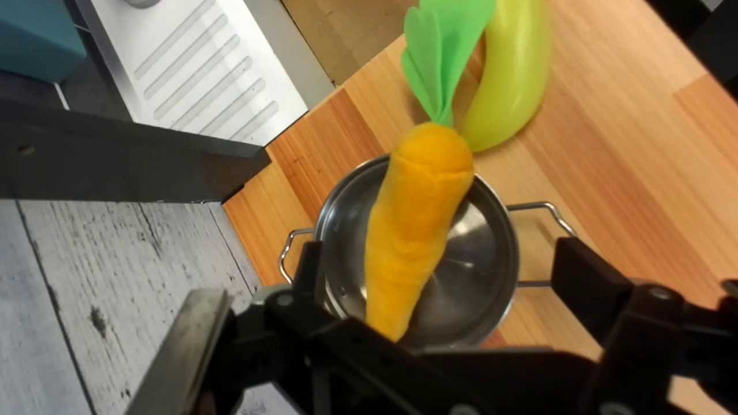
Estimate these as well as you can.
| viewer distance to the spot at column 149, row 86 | 12 inches |
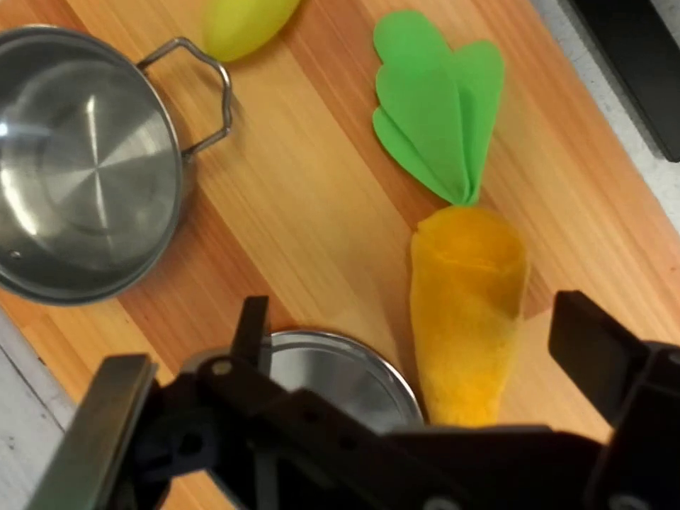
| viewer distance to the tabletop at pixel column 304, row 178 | 8 inches |
